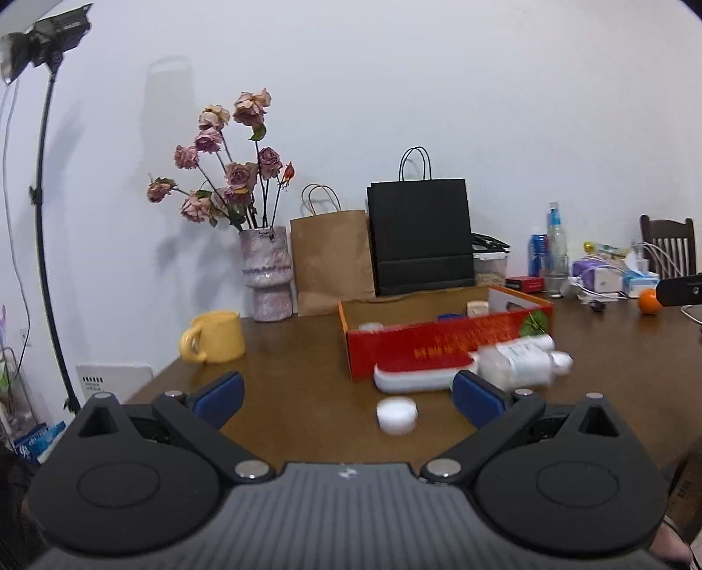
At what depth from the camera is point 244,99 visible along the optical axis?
545mm

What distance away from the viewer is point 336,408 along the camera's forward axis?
1.209 feet

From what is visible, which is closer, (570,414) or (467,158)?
(570,414)

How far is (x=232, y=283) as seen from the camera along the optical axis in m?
0.925

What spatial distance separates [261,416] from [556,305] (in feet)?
2.277

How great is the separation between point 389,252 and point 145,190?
79.2 cm

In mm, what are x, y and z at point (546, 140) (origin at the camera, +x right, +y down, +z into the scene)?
(650, -505, 853)

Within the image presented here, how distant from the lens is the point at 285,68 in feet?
2.675

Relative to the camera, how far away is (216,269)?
0.917 meters

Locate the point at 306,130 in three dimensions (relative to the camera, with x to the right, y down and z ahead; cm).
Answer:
(-12.4, -46.6, 85.2)

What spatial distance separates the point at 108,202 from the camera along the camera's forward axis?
0.870 m

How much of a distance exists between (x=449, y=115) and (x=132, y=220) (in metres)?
1.054

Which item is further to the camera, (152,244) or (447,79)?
(152,244)

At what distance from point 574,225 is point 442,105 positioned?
591mm

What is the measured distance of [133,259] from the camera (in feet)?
2.970

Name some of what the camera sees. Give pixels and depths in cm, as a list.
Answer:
- red cardboard box (443, 347): 43.4 cm
- small white round cap (396, 415): 30.7 cm

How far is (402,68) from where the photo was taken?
0.818 meters

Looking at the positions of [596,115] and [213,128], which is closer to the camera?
[213,128]
